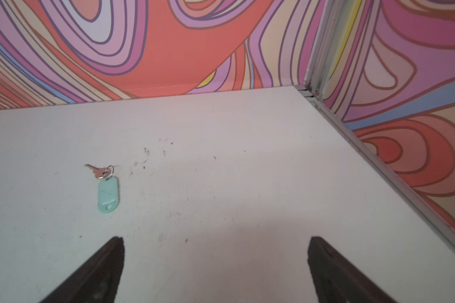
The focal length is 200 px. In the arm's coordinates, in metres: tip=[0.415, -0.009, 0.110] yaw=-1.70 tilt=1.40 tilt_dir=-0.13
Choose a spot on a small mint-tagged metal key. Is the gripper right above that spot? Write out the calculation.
Small mint-tagged metal key: pixel (109, 199)
Spot straight below the gripper: below the picture
Gap right in the picture ≈ -0.121 m
Gap up in the picture ≈ 0.100 m
Picture right, in the arm's axes = (cos(yaw), sin(yaw)) = (cos(-1.70), sin(-1.70)) = (-0.129, -0.992)
Picture up, in the arm's axes = (-sin(yaw), cos(yaw)) = (0.992, -0.129)
Move = gap right × picture right + gap up × picture up = -0.121 × (-0.129, -0.992) + 0.100 × (0.992, -0.129) = (0.115, 0.107) m
New position = tip + move = (0.415, -0.009) + (0.115, 0.107) = (0.530, 0.098) m
Length of the move = √(0.115² + 0.107²) = 0.157 m
Lined up (within 0.02 m)? 0.157 ≥ 0.02, so no
